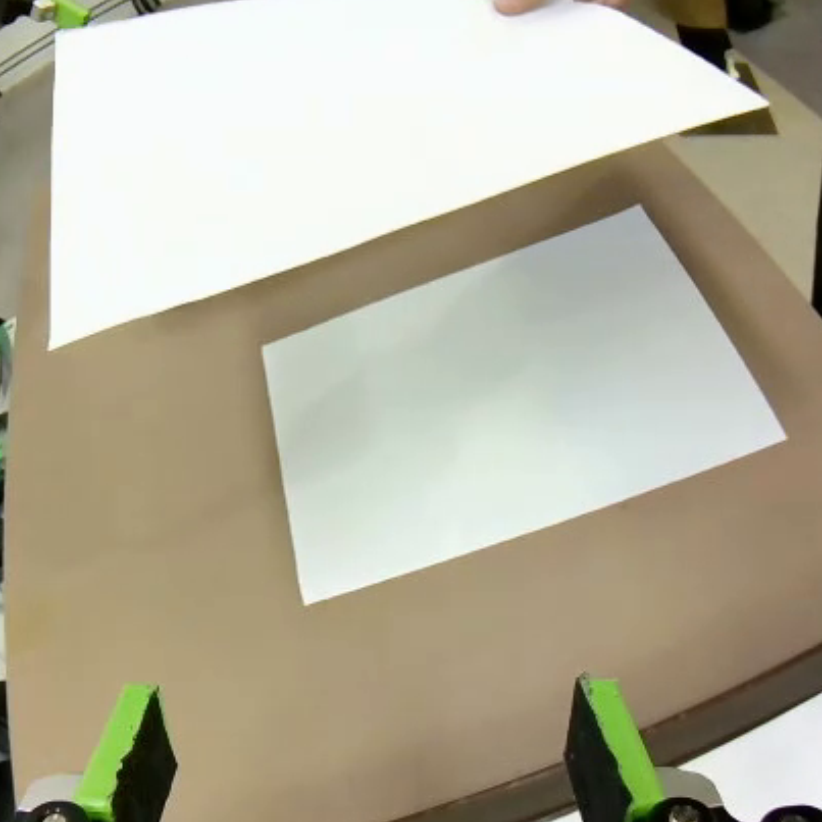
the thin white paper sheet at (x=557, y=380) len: 29.6 centimetres
